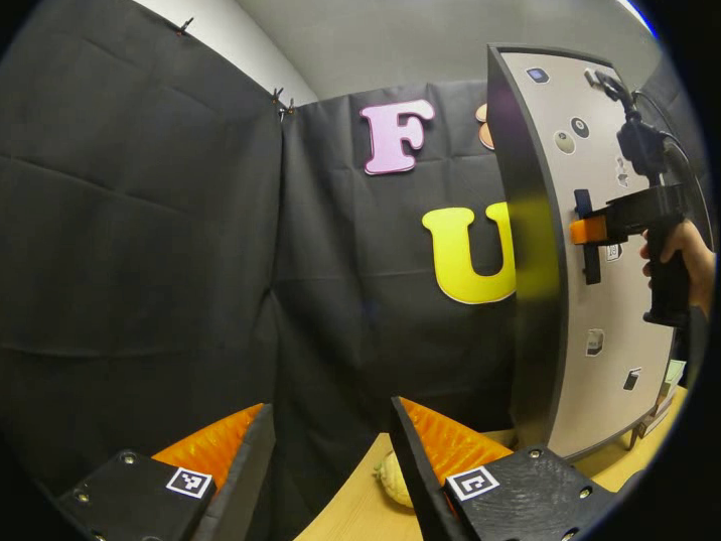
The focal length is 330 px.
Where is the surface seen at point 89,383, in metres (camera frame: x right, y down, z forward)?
(-0.719, 0.375, 0.580)

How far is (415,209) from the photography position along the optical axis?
1.096 meters

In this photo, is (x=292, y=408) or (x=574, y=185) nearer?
(x=574, y=185)

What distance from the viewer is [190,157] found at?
0.989 m

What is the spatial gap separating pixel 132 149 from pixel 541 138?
3.635 ft

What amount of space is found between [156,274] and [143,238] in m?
0.136

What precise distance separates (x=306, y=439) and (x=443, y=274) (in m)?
0.919

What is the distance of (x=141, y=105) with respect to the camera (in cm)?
76.0

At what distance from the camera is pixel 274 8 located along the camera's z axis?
70.39 inches

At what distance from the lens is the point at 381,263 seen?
1109mm

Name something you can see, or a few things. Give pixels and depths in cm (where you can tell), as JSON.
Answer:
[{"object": "cabinet", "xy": [531, 286]}, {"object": "black handle", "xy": [591, 267], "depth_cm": 43.9}, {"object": "coaster", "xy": [395, 482], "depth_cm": 62.5}, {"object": "black cloth wall", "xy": [133, 235], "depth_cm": 77.9}]

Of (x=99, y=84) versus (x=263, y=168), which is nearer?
(x=99, y=84)

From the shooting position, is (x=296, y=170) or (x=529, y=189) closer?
(x=529, y=189)

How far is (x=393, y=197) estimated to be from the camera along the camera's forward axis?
1120 mm

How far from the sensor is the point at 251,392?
1172mm

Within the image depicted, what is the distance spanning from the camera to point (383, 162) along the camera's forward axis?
115.9 cm

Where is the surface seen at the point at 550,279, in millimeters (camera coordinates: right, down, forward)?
(359, 26, 527)

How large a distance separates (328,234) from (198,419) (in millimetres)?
920
